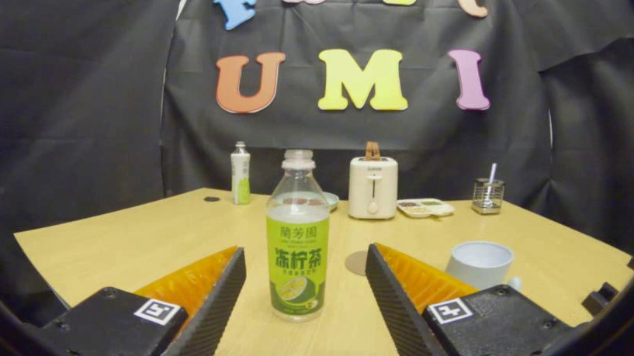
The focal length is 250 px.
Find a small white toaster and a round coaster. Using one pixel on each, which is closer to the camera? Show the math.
Small white toaster: pixel (372, 200), depth ≈ 58.4 cm
Round coaster: pixel (355, 262), depth ≈ 34.8 cm
Compare the depths: 34.8 < 58.4
Answer: round coaster
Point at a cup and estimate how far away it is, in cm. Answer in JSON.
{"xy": [493, 260], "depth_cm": 17.4}
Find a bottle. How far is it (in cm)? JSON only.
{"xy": [296, 205], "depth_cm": 20.4}
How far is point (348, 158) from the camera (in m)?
0.881
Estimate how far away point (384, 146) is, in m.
0.865
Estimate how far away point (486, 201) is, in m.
0.541
